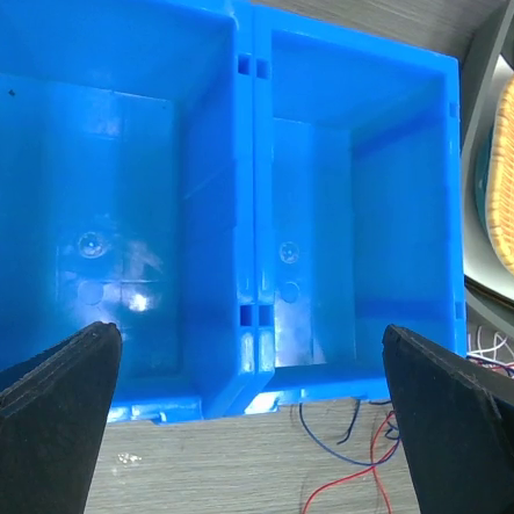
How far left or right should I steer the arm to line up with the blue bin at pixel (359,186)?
Right by 8.7 centimetres
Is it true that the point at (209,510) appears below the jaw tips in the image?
Yes
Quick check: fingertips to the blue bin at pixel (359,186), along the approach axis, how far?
22.2 centimetres
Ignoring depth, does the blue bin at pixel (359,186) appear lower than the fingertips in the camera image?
No
